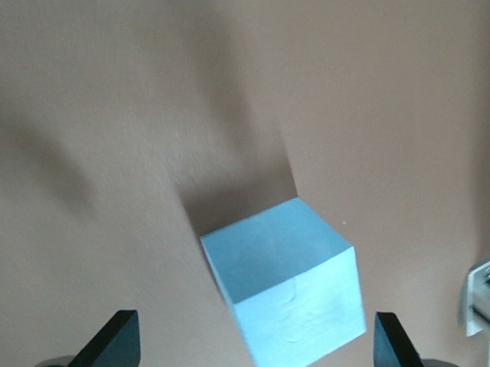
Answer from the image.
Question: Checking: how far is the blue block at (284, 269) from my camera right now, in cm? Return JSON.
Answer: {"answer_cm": 18.3}

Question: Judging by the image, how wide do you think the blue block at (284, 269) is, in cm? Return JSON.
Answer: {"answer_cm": 6.2}

